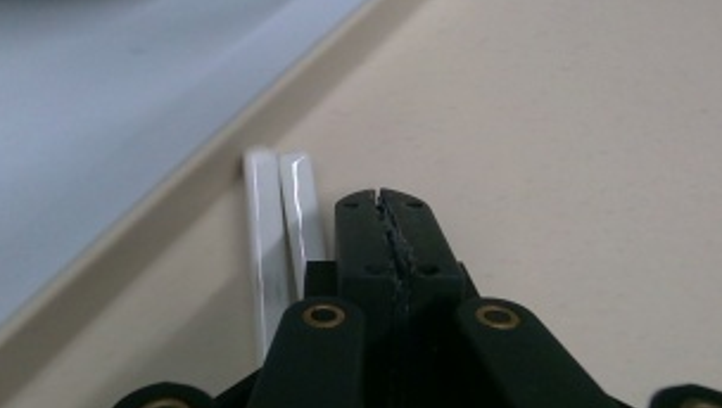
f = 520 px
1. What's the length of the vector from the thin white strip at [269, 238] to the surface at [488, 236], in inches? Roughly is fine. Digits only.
2
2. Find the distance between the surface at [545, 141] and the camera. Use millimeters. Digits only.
139
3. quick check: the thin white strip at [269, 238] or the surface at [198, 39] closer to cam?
thin white strip at [269, 238]
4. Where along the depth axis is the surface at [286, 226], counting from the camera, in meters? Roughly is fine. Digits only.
0.12
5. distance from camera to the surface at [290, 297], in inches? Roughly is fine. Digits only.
4
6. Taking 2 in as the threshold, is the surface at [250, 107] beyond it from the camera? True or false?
True.
